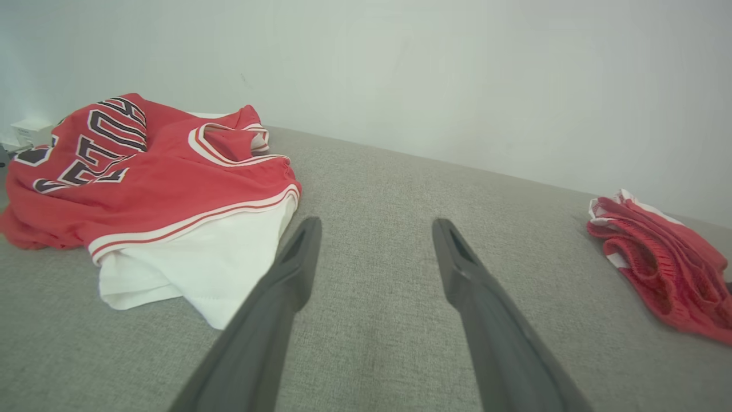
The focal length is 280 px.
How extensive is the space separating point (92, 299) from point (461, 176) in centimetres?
39.0

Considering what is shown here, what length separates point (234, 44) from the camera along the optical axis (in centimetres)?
52.5

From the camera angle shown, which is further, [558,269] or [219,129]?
[219,129]

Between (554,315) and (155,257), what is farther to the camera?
(554,315)

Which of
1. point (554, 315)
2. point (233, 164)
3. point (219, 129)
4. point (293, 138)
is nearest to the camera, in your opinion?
point (554, 315)

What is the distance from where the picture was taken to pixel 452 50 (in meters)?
0.496

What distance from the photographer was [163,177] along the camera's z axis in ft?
0.791

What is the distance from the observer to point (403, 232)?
0.825 feet

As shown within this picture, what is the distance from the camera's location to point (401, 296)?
19.9 cm

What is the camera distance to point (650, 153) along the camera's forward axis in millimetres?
547

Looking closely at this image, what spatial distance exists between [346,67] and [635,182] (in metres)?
0.673

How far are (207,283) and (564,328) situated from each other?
0.818ft

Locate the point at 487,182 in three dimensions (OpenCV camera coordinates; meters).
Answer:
(0.166, -0.047, 0.377)

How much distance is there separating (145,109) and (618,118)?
0.790m

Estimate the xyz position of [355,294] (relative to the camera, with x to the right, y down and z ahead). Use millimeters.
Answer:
(-8, 56, 196)

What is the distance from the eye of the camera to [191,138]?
11.16 inches

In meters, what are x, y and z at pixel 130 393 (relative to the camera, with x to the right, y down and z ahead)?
(-0.125, 0.094, 0.136)

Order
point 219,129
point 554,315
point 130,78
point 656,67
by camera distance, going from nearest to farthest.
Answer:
1. point 554,315
2. point 219,129
3. point 656,67
4. point 130,78

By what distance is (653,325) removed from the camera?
0.695 ft

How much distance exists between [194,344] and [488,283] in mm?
169

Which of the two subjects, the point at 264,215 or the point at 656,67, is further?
the point at 656,67

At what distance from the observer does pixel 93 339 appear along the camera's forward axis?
0.151m

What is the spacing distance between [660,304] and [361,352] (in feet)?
0.828
